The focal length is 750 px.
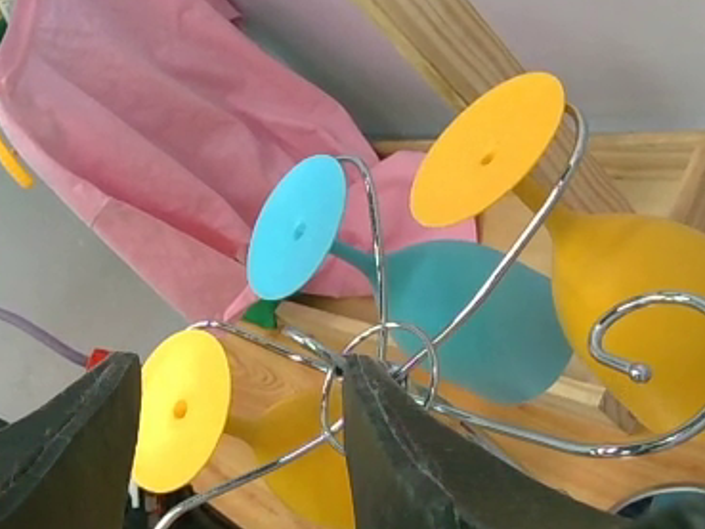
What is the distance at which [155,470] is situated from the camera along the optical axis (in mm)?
326

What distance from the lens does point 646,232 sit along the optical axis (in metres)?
0.32

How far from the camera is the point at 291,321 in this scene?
2.795 feet

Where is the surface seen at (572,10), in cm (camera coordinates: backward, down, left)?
(-62.6, -20.6, -17.6)

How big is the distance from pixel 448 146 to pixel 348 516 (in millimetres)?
200

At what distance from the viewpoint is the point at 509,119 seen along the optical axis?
0.30 m

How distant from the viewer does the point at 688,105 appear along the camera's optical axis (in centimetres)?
66.3

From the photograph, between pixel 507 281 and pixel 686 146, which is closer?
pixel 507 281

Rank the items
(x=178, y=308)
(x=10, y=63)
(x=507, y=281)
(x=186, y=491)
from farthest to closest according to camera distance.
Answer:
(x=178, y=308) > (x=10, y=63) > (x=186, y=491) > (x=507, y=281)

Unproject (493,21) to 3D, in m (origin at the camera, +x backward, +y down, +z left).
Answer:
(-0.685, -0.217, -0.125)

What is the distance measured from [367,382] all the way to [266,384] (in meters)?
0.76

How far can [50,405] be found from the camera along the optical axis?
109 millimetres

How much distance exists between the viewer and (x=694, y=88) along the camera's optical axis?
0.64 m

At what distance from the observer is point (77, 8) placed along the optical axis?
26.96 inches

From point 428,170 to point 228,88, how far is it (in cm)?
56.0

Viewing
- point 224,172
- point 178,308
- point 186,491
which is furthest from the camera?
point 224,172

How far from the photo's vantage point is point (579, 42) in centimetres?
65.6

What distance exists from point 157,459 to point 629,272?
219mm

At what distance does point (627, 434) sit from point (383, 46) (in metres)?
0.47

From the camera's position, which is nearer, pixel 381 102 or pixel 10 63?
pixel 10 63

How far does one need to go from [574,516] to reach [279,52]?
0.92m

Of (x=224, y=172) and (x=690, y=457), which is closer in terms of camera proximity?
(x=690, y=457)

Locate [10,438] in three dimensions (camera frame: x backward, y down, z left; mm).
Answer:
(-94, 23, 45)
